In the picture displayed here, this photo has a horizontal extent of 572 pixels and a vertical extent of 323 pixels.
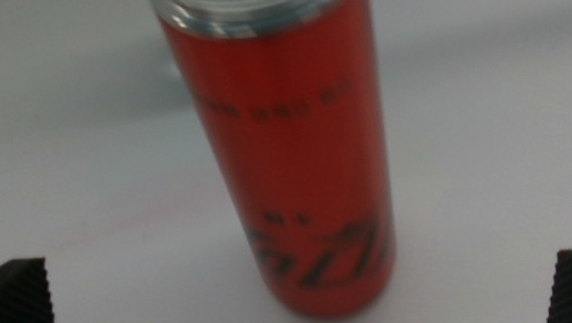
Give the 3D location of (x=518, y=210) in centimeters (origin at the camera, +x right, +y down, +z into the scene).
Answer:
(9.8, 2.0, 27.6)

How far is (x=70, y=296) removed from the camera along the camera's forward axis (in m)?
0.280

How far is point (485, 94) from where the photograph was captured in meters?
0.317

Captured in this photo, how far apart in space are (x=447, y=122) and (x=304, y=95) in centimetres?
16.1

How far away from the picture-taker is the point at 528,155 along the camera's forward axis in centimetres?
29.2

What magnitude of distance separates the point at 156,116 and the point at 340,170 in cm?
17.1

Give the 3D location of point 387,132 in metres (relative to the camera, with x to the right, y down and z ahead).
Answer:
(0.049, -0.014, 0.311)

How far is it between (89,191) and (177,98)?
69 mm

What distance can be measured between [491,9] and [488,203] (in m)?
0.128

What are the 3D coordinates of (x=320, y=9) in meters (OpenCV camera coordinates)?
(0.008, -0.036, 0.151)

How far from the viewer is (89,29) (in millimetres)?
400

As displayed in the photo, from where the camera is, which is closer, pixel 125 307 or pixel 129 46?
pixel 125 307

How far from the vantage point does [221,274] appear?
0.277 meters

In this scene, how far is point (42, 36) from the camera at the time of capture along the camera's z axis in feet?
1.317

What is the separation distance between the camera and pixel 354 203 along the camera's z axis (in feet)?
0.684

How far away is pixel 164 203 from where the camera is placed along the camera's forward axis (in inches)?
11.97

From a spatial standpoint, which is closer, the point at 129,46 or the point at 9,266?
the point at 9,266

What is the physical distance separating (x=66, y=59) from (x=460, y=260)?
0.253 m

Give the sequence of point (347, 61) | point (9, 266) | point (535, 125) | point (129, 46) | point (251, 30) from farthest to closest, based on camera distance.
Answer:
point (129, 46) > point (535, 125) > point (347, 61) > point (251, 30) > point (9, 266)

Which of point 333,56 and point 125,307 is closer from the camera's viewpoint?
point 333,56

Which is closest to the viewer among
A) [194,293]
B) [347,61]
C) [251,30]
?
[251,30]

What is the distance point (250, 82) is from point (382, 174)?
8.0 cm

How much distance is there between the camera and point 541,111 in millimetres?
306
